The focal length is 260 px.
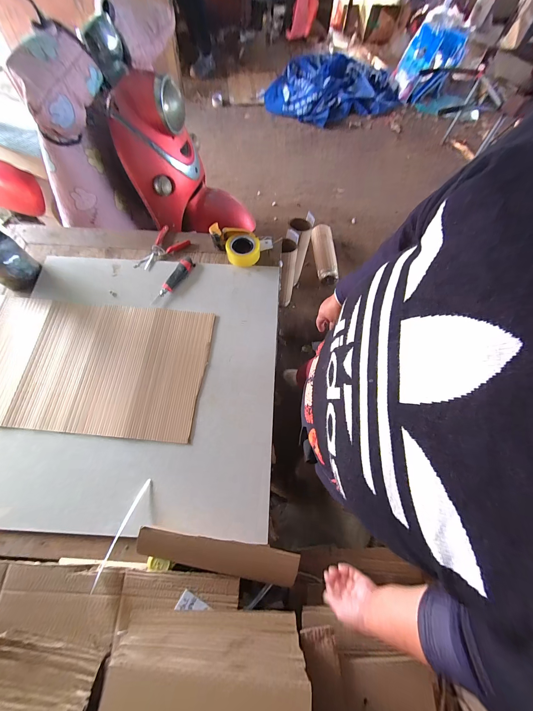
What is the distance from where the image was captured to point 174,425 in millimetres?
719

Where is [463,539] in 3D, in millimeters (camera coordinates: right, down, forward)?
(125, 117, 166)

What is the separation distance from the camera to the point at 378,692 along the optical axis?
1.717 feet

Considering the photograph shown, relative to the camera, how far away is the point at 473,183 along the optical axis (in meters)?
0.188

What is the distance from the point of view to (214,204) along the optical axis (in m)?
1.262

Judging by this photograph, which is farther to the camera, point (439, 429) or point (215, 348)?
point (215, 348)

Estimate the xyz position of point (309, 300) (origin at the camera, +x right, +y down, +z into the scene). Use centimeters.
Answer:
(27.8, -35.1, 166.9)

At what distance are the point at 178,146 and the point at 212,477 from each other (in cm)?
123.8

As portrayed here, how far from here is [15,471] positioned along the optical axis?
2.262 feet

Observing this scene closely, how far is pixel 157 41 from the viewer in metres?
0.981

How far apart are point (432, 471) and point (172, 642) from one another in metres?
0.651

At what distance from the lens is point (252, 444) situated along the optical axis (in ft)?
2.382

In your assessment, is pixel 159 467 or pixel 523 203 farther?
pixel 159 467

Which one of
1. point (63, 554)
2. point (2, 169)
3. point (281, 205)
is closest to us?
point (63, 554)

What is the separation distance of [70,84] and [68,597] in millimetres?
1284

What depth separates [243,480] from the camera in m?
0.706

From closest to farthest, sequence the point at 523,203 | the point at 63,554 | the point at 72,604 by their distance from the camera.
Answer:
the point at 523,203 → the point at 72,604 → the point at 63,554

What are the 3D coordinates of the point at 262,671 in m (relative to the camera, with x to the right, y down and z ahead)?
(-0.007, 0.546, 0.449)

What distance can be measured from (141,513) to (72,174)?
1161 millimetres

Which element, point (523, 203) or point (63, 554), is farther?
point (63, 554)

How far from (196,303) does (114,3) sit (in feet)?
3.240

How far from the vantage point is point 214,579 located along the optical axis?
590 millimetres

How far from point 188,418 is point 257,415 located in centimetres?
19.4
